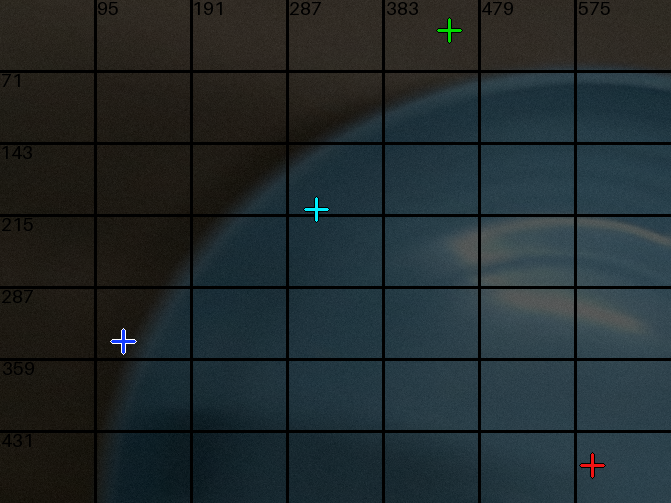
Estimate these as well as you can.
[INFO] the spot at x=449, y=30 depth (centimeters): 18.1
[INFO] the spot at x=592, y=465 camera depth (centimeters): 18.5
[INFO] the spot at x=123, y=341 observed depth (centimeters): 18.9
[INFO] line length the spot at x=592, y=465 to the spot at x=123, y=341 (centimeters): 11.3
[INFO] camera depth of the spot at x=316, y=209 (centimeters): 16.8
